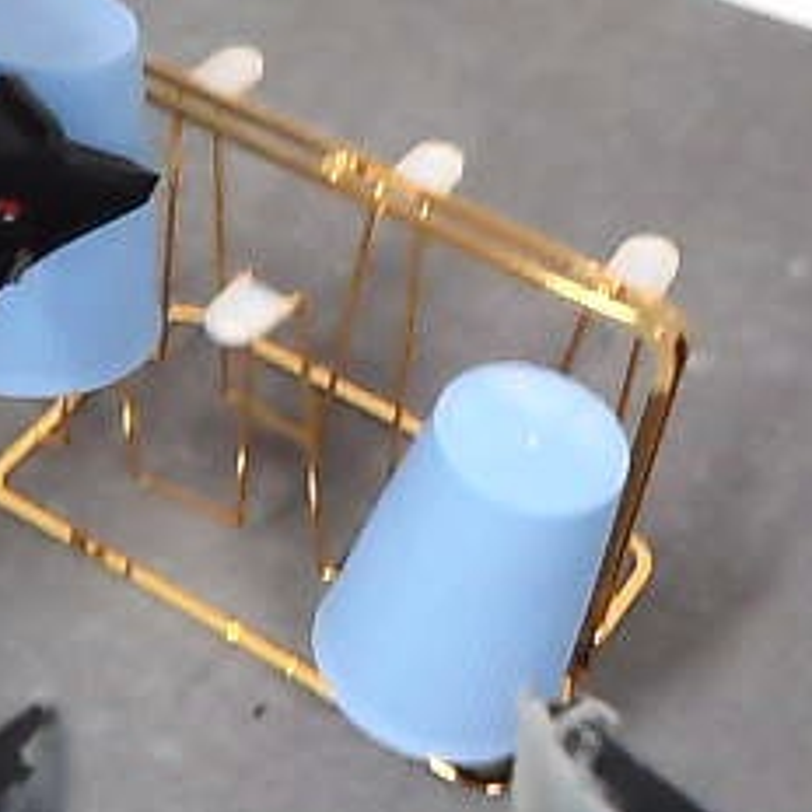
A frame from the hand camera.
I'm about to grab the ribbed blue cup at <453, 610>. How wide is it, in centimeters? I'd say 6.7 cm.
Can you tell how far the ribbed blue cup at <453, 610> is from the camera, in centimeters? Depth: 44.3 cm.
